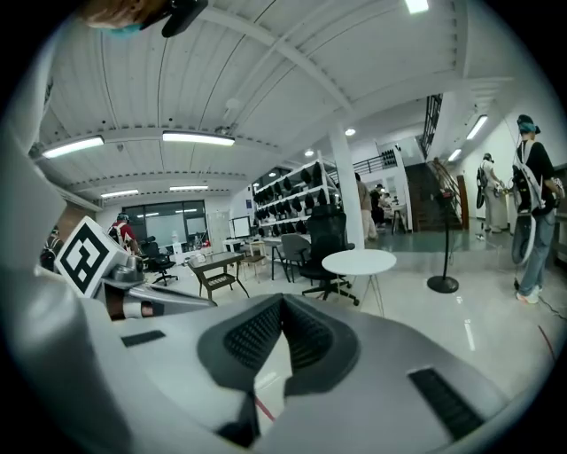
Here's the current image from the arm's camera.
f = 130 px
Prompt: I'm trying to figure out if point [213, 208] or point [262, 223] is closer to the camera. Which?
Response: point [262, 223]

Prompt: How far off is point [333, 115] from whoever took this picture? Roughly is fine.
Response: 6 ft

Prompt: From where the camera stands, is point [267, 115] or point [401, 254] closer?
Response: point [401, 254]

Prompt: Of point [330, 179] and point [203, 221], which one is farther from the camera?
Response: point [203, 221]

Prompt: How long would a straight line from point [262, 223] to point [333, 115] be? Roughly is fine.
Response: 9 ft

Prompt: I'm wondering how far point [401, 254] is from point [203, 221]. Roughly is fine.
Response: 20 ft

